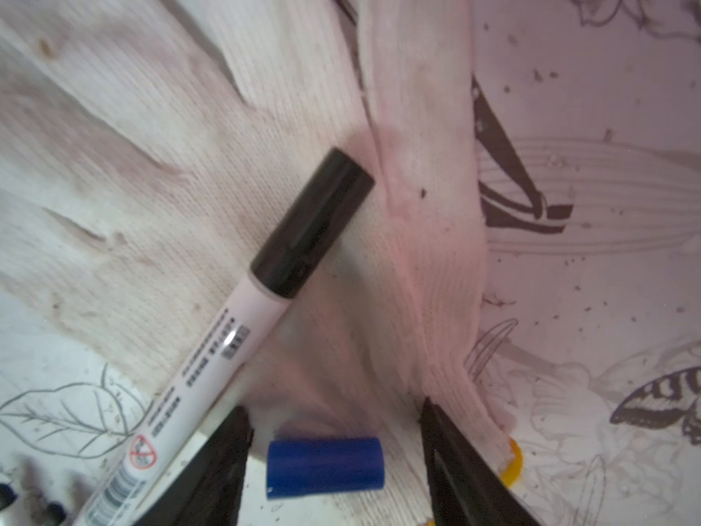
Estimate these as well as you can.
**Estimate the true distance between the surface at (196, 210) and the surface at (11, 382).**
roughly 0.078 m

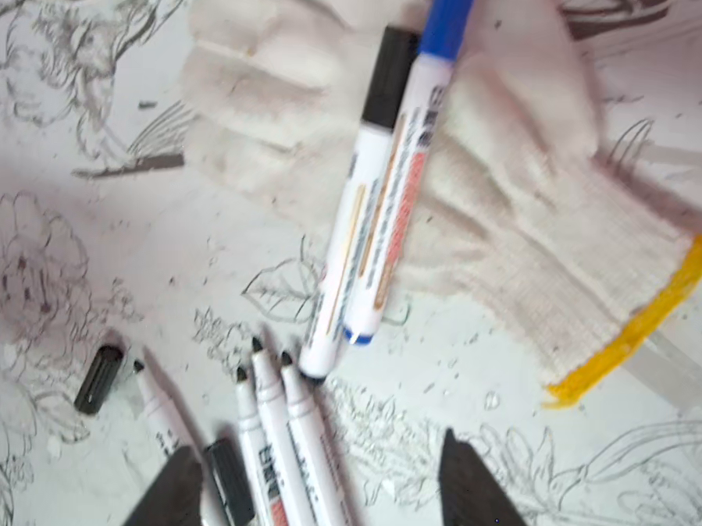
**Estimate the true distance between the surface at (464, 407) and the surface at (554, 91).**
roughly 0.115 m

